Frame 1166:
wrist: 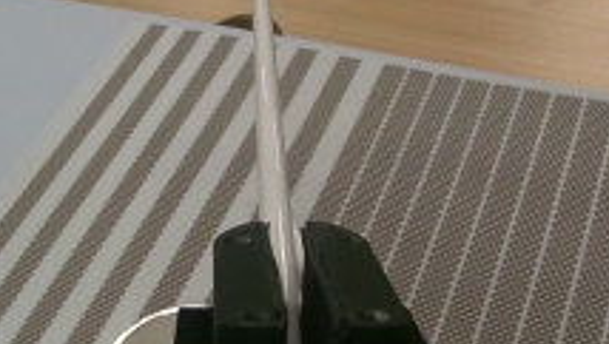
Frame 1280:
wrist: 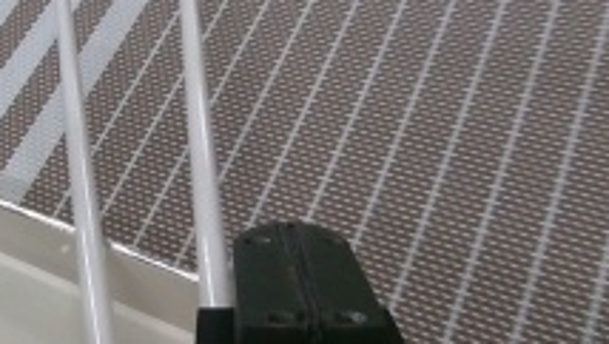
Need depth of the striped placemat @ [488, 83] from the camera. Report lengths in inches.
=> 6.5 inches.
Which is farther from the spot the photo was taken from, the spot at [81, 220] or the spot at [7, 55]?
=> The spot at [7, 55].
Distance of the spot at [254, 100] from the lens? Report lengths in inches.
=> 6.7 inches.
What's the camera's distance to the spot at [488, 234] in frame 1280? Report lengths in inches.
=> 5.7 inches.
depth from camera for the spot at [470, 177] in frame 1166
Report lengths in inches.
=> 10.3 inches.
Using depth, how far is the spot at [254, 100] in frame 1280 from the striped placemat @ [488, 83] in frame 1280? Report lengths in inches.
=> 2.4 inches.
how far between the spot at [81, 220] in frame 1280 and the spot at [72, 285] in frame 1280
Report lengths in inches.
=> 0.7 inches.
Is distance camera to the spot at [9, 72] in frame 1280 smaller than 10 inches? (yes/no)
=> Yes.
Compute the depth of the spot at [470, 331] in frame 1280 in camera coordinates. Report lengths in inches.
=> 5.2 inches.
